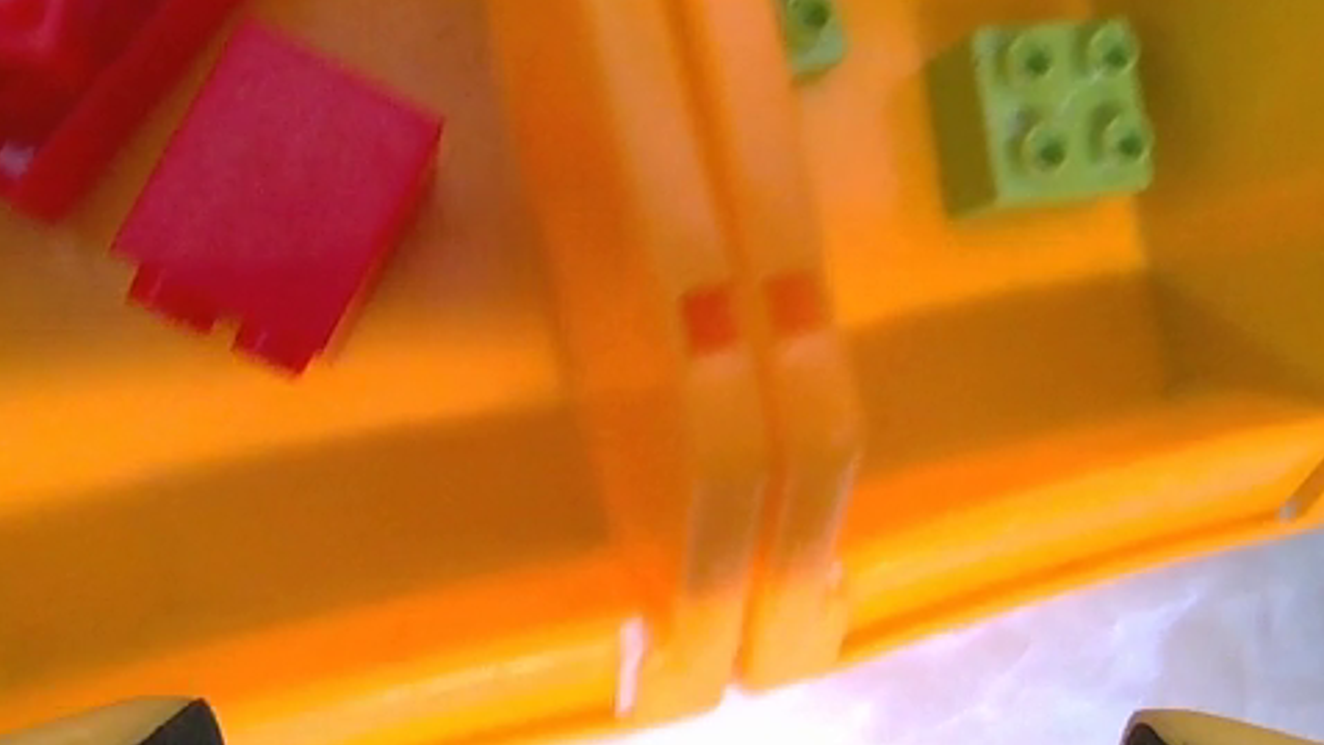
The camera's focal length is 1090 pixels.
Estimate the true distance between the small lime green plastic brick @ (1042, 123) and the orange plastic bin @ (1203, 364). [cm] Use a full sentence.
From the small lime green plastic brick @ (1042, 123) to the orange plastic bin @ (1203, 364) it is 5.9cm.

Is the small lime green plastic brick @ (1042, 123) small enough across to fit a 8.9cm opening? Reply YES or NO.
YES

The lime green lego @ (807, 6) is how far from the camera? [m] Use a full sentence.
Measured from the camera, the lime green lego @ (807, 6) is 0.194m away.

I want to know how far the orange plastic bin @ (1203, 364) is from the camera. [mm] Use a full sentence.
In camera coordinates, the orange plastic bin @ (1203, 364) has a depth of 210mm.

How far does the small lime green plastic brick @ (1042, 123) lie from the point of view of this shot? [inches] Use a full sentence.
Looking through the camera, the small lime green plastic brick @ (1042, 123) is about 7.6in away.

